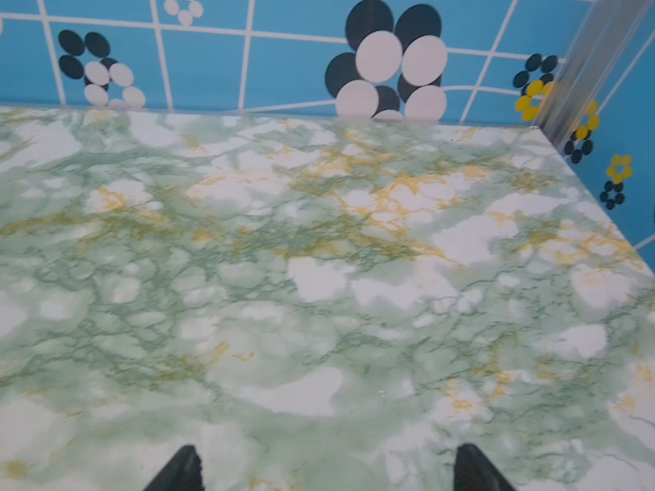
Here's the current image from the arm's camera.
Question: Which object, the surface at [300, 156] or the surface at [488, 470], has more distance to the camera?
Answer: The farther one is the surface at [300, 156].

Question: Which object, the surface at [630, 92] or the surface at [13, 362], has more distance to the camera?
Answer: The farther one is the surface at [630, 92].

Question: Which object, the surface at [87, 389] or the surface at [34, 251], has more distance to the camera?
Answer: The farther one is the surface at [34, 251].

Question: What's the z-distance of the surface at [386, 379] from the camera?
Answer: 254mm or so.

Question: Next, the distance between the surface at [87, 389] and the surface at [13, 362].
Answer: Straight line: 51mm.

